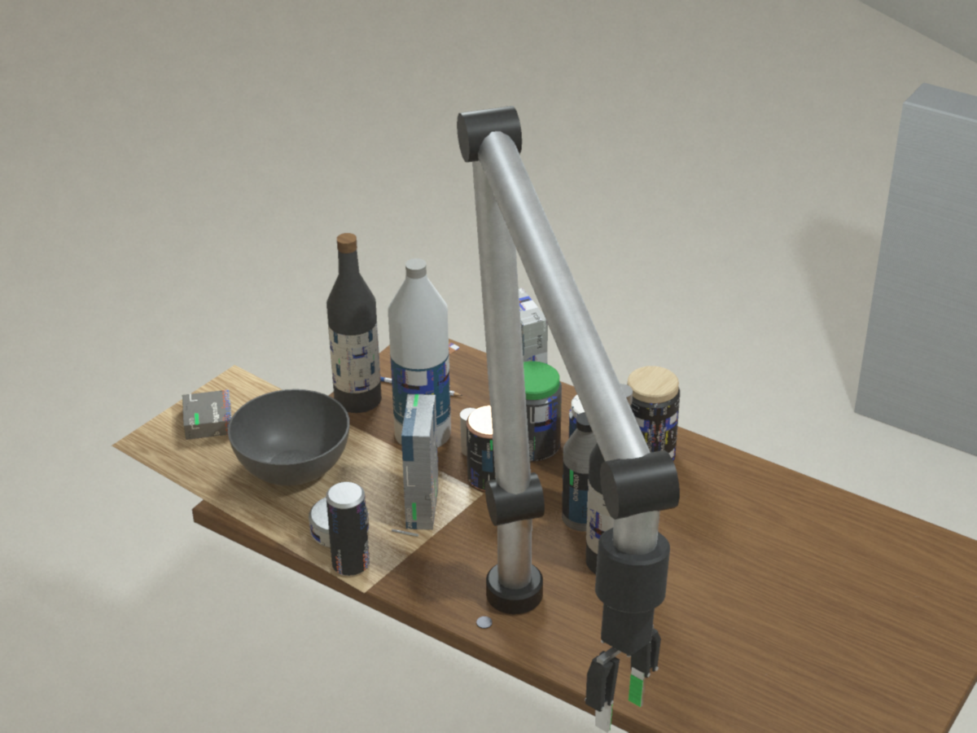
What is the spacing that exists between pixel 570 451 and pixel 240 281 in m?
2.340

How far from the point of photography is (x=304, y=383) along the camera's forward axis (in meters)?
4.087

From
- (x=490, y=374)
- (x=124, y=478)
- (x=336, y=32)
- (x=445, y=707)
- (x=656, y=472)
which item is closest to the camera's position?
(x=656, y=472)

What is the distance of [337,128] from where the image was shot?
5158 millimetres

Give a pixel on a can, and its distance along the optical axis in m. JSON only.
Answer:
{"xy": [348, 528], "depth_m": 2.224}

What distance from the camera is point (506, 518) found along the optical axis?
212.0 centimetres

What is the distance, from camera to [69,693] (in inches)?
128.62

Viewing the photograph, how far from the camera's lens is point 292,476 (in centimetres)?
237.5

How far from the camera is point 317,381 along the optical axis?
4.092 metres

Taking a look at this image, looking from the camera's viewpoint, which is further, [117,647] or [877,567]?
[117,647]

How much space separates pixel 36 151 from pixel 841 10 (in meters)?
2.838

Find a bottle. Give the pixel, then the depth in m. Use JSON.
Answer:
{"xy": [419, 348], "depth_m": 2.389}

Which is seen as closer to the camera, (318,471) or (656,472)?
(656,472)

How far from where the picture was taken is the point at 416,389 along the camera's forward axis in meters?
2.434

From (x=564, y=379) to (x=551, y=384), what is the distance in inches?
66.06

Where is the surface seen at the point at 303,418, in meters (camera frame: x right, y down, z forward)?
(-0.285, 0.079, 2.512)

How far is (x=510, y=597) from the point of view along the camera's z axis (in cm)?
220.0

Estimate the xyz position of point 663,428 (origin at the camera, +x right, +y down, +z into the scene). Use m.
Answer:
(0.258, 0.092, 2.405)

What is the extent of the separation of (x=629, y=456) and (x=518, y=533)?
0.523 meters
